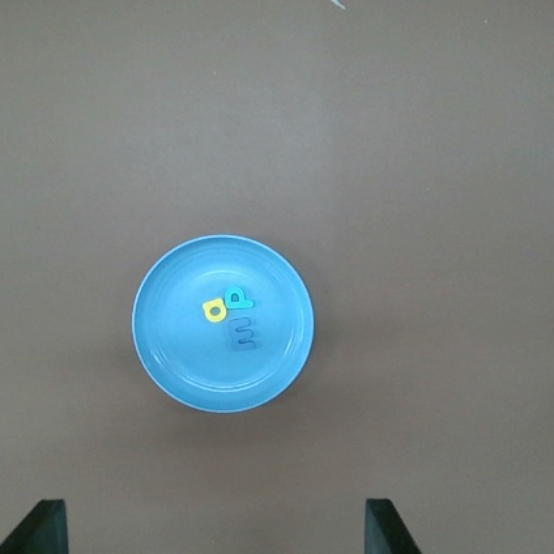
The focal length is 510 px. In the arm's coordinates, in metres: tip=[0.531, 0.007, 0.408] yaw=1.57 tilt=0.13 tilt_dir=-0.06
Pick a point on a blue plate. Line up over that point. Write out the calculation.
Blue plate: pixel (224, 325)
Spot straight below the gripper: (242, 297)
Error right in the picture ≈ -0.022 m
Error up in the picture ≈ -0.032 m
Picture right, in the arm's axes = (cos(yaw), sin(yaw)) = (cos(1.57), sin(1.57)) = (0.001, 1.000)
Picture up, in the arm's axes = (-sin(yaw), cos(yaw)) = (-1.000, 0.001)
Move = error right × picture right + error up × picture up = -0.022 × (0.001, 1.000) + (-0.032) × (-1.000, 0.001) = (0.032, -0.022) m
New position = tip + move = (0.531, 0.007) + (0.032, -0.022) = (0.563, -0.015) m
Length of the move = √(0.032² + (-0.022)²) = 0.039 m
Already lined up (within 0.02 m)? 0.039 ≥ 0.02, so no
